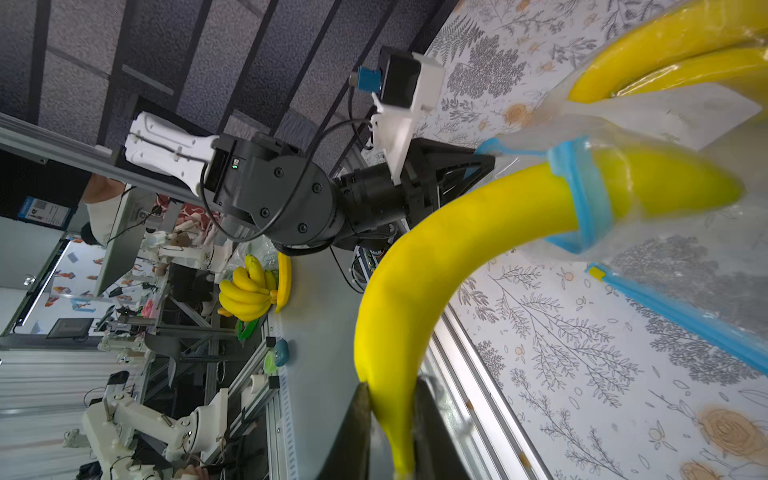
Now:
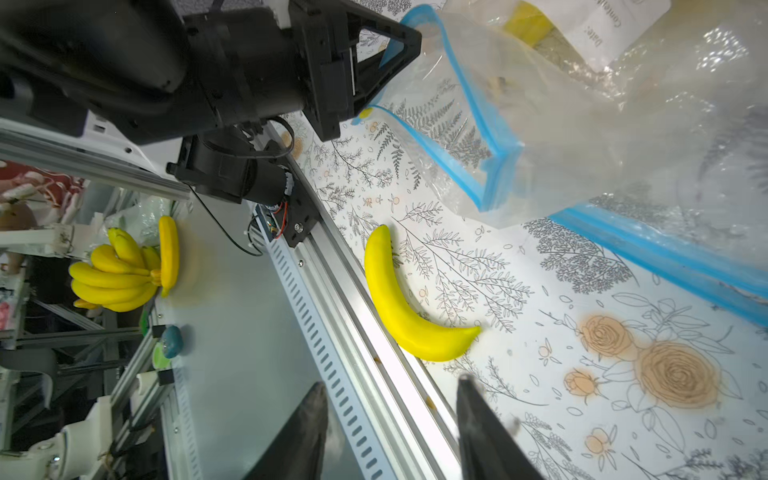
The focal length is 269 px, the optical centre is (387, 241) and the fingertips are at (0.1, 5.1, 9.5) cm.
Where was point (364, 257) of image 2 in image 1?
[461, 309]
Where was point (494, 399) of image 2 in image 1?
[597, 472]
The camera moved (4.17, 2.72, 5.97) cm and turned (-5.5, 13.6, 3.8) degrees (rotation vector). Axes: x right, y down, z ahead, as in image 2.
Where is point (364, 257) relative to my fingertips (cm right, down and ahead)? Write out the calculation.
In image 1: (461, 309)
Lens distortion: small
Without the rotation = (461, 309) rotated by (5.5, -13.6, -3.8) degrees = (398, 277)
Shift in x = 398 - 364 = 34 px
Pixels from centre = 398 - 387 = 11 px
Depth = (focal length × move right - pixels from centre × move ahead) / shift = (269 × 4.17 - 11 × 5.97) / 34 = (1121.73 - 65.67) / 34 = 1056.06 / 34 = 31.1 cm
Right of the camera ≈ -2.6 cm
Down from the camera ≈ 1.6 cm
Offset = (right, down, depth) - fingertips = (-2.6, 1.6, 31.1) - (0.1, 5.1, 9.5) = (-2.7, -3.5, 21.6) cm
Between the fingers? no
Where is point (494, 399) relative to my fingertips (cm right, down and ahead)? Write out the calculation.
In image 1: (597, 472)
Lens distortion: small
Without the rotation = (597, 472) rotated by (5.5, -13.6, -3.8) degrees = (510, 395)
Shift in x = 510 - 494 = 16 px
Pixels from centre = 510 - 387 = 123 px
Depth = (focal length × move right - pixels from centre × move ahead) / shift = (269 × 4.17 - 123 × 5.97) / 16 = (1121.73 - 734.31) / 16 = 387.42 / 16 = 24.2 cm
Right of the camera ≈ 9.6 cm
Down from the camera ≈ 13.3 cm
Offset = (right, down, depth) - fingertips = (9.6, 13.3, 24.2) - (0.1, 5.1, 9.5) = (9.5, 8.2, 14.7) cm
Between the fingers? no
